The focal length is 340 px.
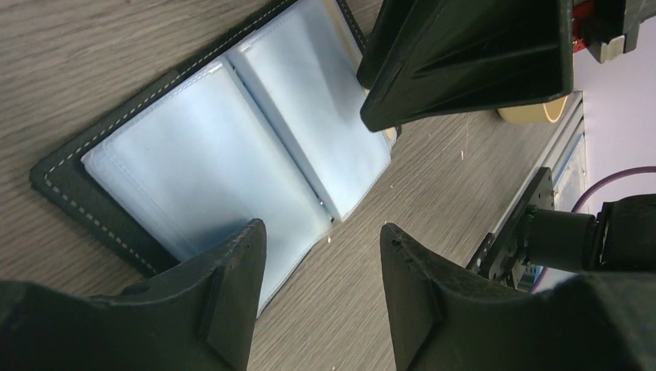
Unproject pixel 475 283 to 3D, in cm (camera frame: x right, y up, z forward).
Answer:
(3.4, -2.3, 7.9)

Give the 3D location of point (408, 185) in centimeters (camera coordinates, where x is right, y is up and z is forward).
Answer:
(5.5, 0.0, 23.7)

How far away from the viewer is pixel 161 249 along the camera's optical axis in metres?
0.123

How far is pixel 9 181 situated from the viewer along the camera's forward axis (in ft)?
0.324

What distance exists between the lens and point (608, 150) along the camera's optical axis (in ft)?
1.859

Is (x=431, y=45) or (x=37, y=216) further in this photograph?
(x=431, y=45)

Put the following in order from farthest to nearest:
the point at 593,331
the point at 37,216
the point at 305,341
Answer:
the point at 305,341 → the point at 37,216 → the point at 593,331

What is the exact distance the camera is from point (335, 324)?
0.197m

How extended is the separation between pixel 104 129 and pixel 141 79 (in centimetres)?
2.3

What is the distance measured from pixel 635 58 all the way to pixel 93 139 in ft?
2.126

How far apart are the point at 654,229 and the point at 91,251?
390 millimetres

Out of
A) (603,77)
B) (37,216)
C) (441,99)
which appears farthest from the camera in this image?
(603,77)

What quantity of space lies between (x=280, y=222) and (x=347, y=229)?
5.5 cm

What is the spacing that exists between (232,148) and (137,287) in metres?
0.071

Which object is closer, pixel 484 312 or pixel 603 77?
pixel 484 312

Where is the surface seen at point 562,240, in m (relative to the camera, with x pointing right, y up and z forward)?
(0.234, -0.055, 0.338)

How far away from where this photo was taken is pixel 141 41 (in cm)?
11.9

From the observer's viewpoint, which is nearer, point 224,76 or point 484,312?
point 484,312

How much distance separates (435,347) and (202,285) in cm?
5.4

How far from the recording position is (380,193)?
21.7cm

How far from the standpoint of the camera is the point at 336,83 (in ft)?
0.544

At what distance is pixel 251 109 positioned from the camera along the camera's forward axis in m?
0.139

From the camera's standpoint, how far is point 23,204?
0.332 ft
